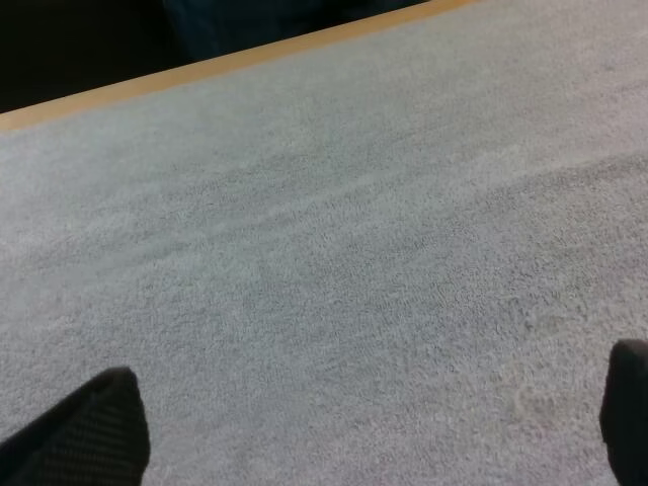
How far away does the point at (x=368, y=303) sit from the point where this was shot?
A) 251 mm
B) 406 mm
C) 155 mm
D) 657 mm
B
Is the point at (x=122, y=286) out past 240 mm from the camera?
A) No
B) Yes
B
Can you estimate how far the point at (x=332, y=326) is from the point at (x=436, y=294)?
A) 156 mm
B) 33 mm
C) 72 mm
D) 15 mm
C
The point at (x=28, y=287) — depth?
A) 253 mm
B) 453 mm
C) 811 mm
B
